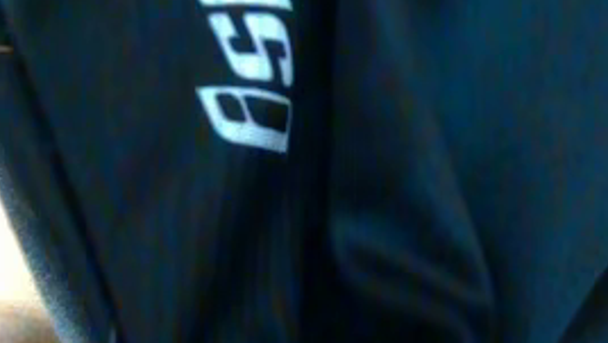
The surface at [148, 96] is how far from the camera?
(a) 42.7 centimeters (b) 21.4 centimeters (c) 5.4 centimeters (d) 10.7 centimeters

d

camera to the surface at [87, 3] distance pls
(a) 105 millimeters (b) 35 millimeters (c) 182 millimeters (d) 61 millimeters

a

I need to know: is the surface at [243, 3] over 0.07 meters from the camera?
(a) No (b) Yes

b

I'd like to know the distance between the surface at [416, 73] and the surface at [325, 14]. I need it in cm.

1.7 centimeters

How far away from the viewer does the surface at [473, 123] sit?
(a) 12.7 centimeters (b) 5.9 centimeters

a

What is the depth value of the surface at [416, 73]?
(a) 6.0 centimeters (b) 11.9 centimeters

b

